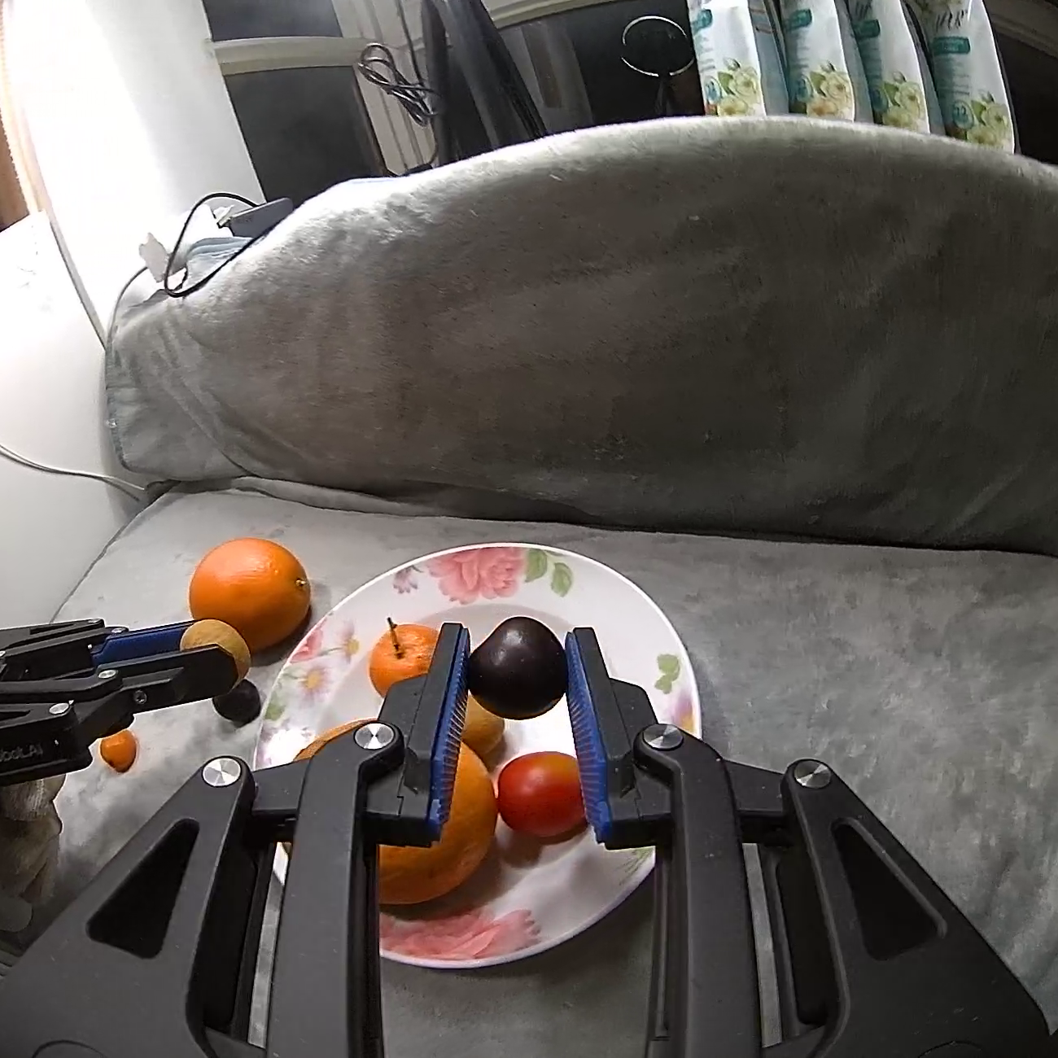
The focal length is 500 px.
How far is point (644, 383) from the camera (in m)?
0.212
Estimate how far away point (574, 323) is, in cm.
20.3
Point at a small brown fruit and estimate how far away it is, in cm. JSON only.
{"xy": [488, 729], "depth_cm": 17.7}
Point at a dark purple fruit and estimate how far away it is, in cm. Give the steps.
Location: (517, 670)
Edges: (484, 708), (555, 636)
Apparent size = sqrt((555 - 484)^2 + (708 - 636)^2) = 101 px
Real size: about 2.4 cm
Distance = focal length * real size / apparent size = 500 * 2.4 / 101 = 11.9 cm
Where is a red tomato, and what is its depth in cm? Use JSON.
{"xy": [541, 794], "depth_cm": 14.1}
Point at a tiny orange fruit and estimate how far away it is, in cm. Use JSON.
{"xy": [120, 749], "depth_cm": 20.9}
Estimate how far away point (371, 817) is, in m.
0.064
